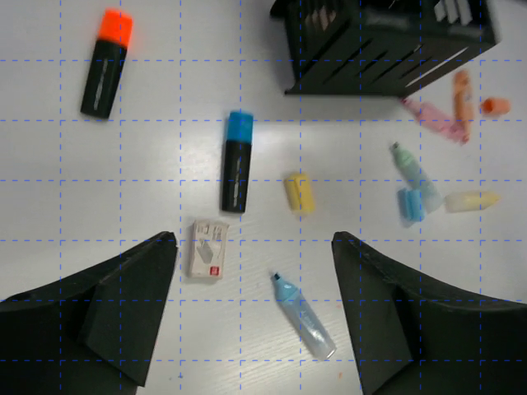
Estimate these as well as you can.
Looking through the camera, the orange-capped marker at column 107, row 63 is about 289 mm away.
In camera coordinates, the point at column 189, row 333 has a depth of 294 mm.
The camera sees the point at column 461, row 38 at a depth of 306 mm.
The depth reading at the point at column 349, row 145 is 395 mm.
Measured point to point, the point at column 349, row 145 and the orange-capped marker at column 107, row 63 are 273 mm apart.
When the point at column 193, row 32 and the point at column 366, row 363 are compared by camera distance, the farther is the point at column 193, row 32.
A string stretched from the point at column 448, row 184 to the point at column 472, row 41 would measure 198 mm.
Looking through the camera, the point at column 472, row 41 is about 313 mm away.
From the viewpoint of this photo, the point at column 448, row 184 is 449 mm away.
